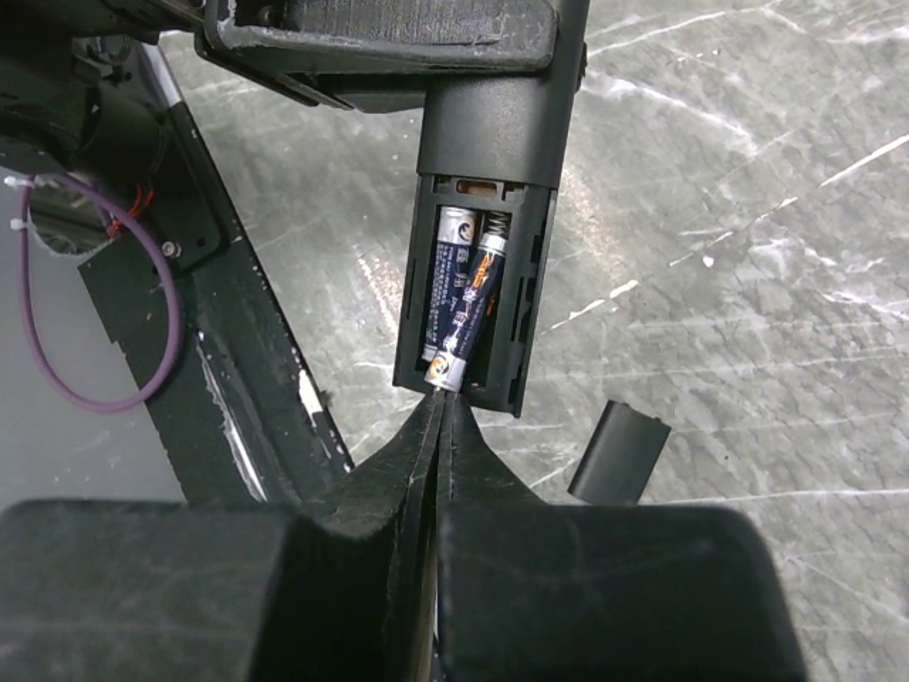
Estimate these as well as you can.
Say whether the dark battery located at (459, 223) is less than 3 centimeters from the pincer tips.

no

